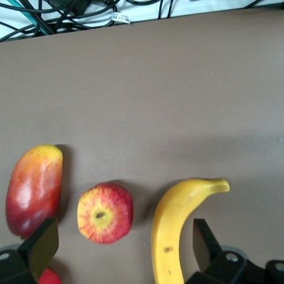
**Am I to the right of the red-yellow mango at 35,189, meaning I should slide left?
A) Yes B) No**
A)

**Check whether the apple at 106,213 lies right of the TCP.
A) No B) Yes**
A)

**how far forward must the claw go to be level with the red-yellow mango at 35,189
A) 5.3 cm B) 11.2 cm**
B)

